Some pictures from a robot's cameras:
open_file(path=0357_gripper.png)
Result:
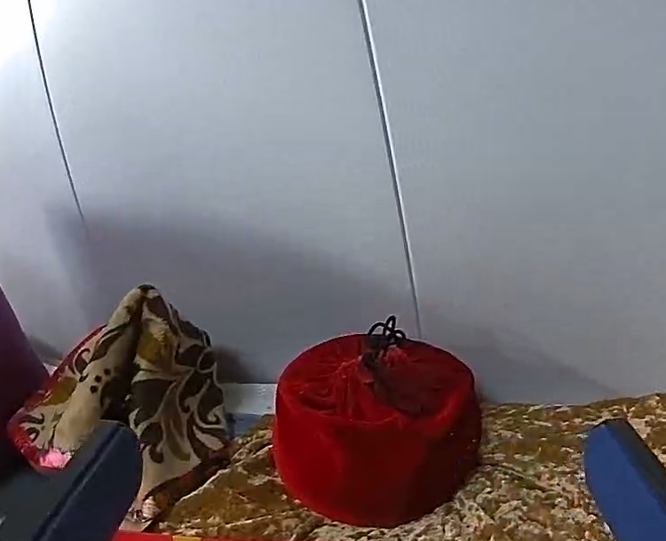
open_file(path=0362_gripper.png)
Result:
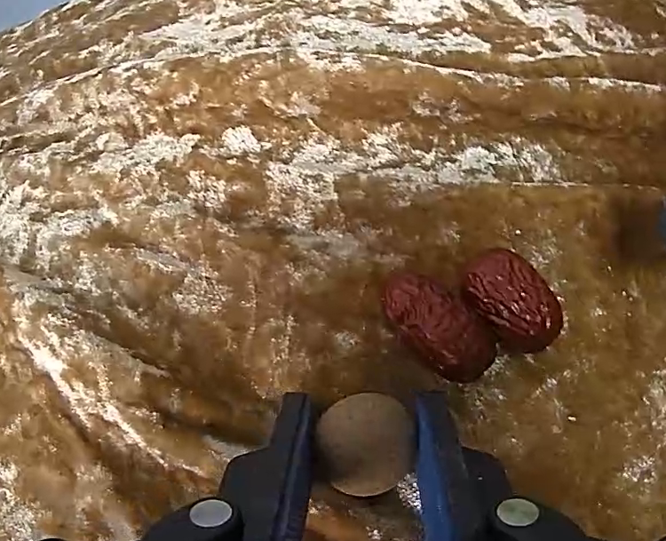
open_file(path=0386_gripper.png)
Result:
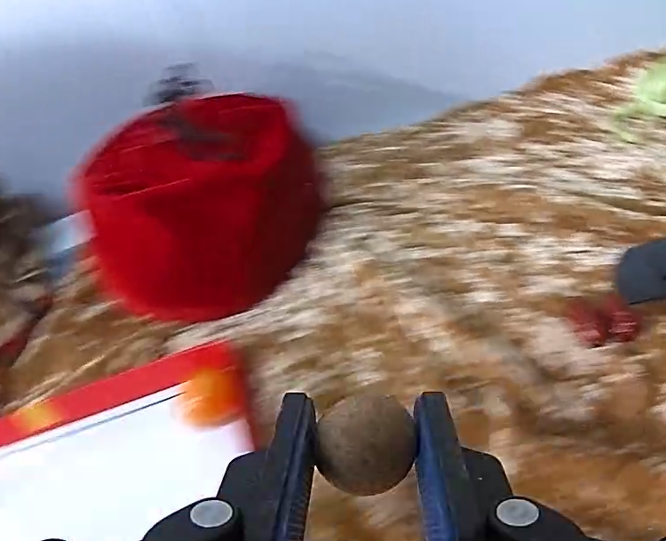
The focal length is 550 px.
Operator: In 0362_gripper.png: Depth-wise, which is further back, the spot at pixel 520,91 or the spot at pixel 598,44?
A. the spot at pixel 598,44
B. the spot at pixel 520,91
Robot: A.
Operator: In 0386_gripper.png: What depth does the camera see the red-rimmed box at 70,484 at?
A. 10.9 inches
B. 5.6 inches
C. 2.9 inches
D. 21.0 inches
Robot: A.
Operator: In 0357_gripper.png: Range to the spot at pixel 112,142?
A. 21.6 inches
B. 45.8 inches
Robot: A.
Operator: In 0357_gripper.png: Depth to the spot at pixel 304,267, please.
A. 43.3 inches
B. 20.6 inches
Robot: B.
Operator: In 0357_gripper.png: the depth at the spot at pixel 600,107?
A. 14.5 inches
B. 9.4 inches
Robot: A.
